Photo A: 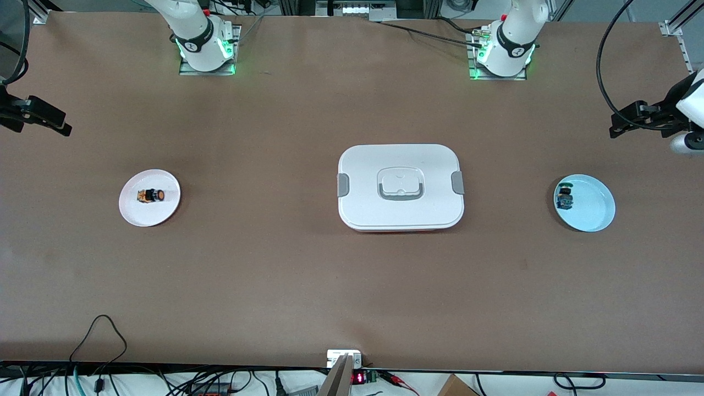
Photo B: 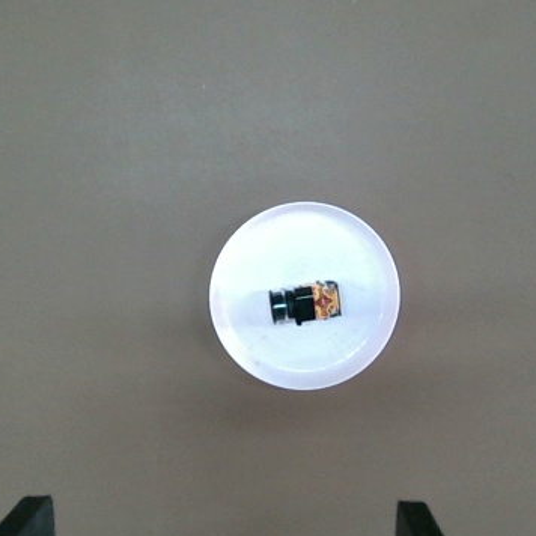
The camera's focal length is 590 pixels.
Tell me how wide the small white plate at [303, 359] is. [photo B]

About 184 mm across.

